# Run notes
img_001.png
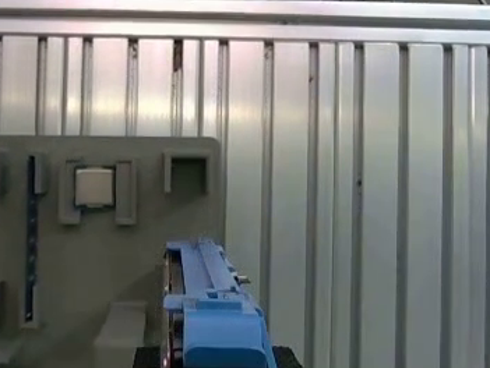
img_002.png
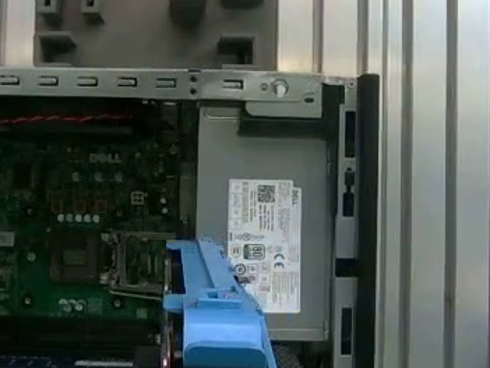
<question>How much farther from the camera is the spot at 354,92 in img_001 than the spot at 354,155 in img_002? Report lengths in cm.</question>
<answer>17.8 cm</answer>
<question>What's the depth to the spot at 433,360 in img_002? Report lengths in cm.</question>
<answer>51.2 cm</answer>
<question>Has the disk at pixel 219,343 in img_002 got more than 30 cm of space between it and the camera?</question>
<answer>No</answer>
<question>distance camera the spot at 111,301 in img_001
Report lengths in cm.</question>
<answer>46.6 cm</answer>
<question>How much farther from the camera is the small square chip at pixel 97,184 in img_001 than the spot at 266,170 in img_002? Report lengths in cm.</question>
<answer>12.5 cm</answer>
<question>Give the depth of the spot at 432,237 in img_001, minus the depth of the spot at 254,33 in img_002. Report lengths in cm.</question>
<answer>7.3 cm</answer>
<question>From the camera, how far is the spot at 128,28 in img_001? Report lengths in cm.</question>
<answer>47.4 cm</answer>
